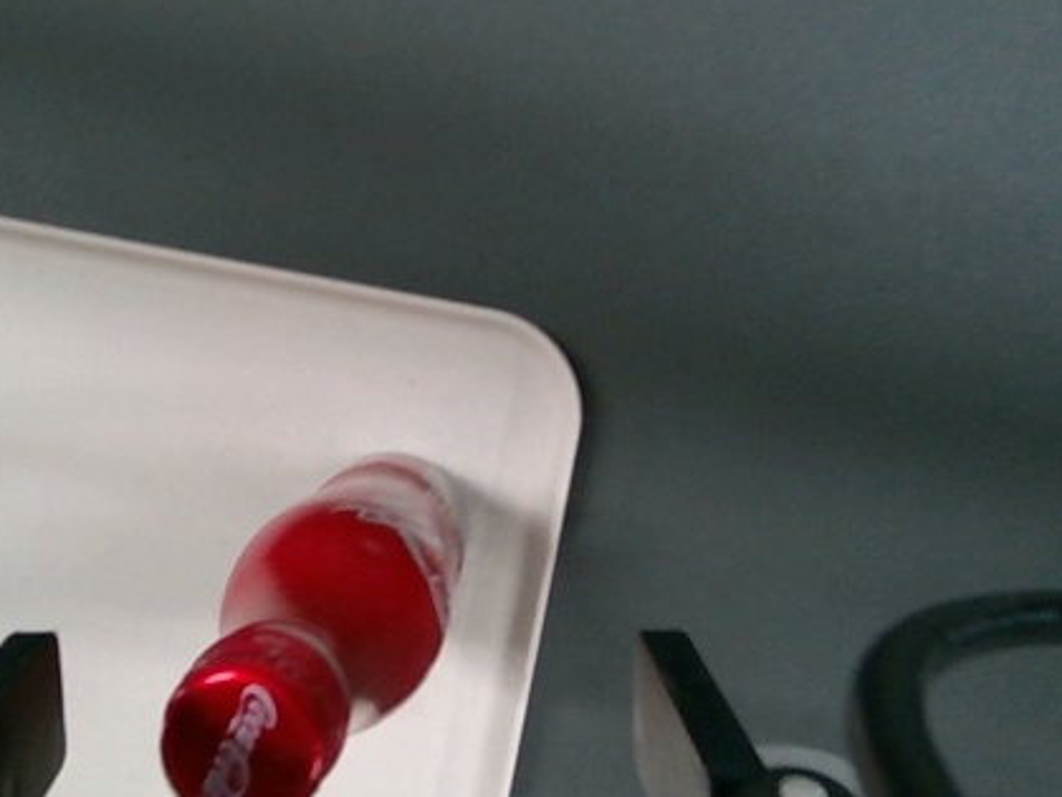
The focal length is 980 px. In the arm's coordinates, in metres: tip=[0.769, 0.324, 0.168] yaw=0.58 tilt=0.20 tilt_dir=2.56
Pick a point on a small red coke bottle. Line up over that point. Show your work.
Small red coke bottle: at (332, 616)
Going straight down, the gripper lands at: (376, 575)
Gap right in the image: about -0.009 m
Gap up in the image: about -0.006 m
Image right, in the arm's axes = (cos(yaw), sin(yaw)) = (cos(0.58), sin(0.58)) = (0.836, 0.548)
Image up, in the arm's axes = (-sin(yaw), cos(yaw)) = (-0.548, 0.836)
Move = gap right * image right + gap up * image up = -0.009 * (0.836, 0.548) + (-0.006) * (-0.548, 0.836) = (-0.004, -0.010) m
New position = tip + move = (0.769, 0.324) + (-0.004, -0.010) = (0.765, 0.314) m
Length of the move = sqrt((-0.004)^2 + (-0.010)^2) = 0.011 m
Lined up before the move (within 0.02 m)? 0.011 < 0.02, so yes
